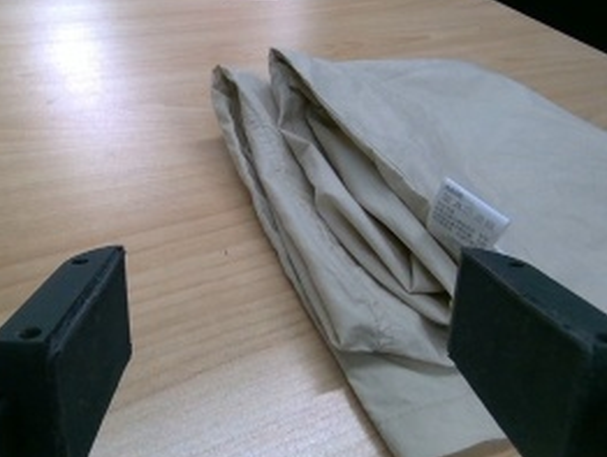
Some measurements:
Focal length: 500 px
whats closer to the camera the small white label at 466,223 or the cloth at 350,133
The small white label, by the look of it.
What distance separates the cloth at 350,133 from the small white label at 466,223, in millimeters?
Best guess: 69 millimeters.
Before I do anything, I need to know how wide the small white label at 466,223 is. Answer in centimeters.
2 centimeters
